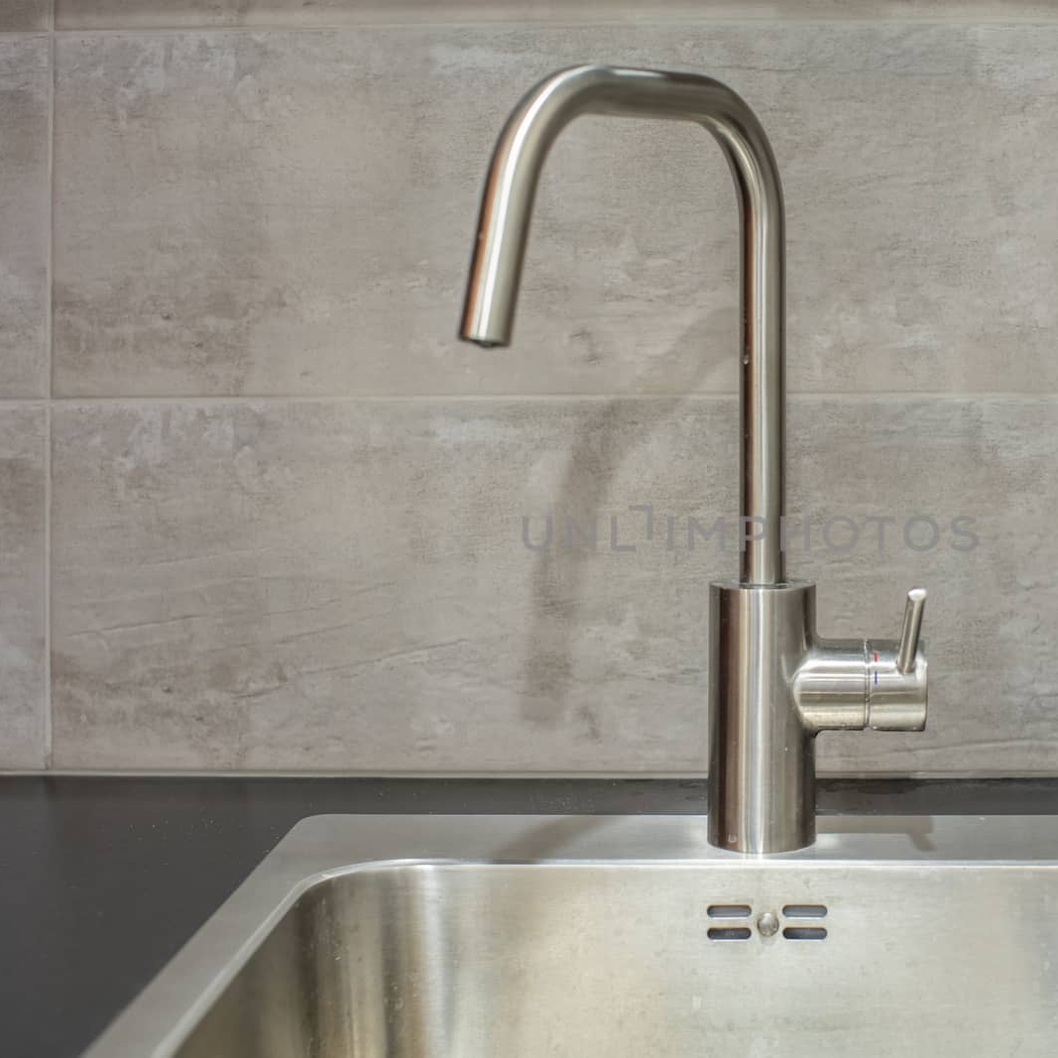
Question: In person, which is bigger, the faucet base cylinder or the curved faucet spout?
Answer: curved faucet spout

Question: Hey, how wide's the curved faucet spout? Use centimetres.
Answer: 15.2

Question: In the real world, how long is the stainless steel faucet? Use centimetres.
Answer: 38.2

Question: Could you tell me the width of the faucet base cylinder? Use centimetres.
Answer: 4.4

Question: Please identify which of the beige tile near x=577, y=637 and the stainless steel faucet is nearest the camera.
Answer: stainless steel faucet

Question: How far from the camera would you say the faucet base cylinder is? Use centimetres.
Answer: 79.2

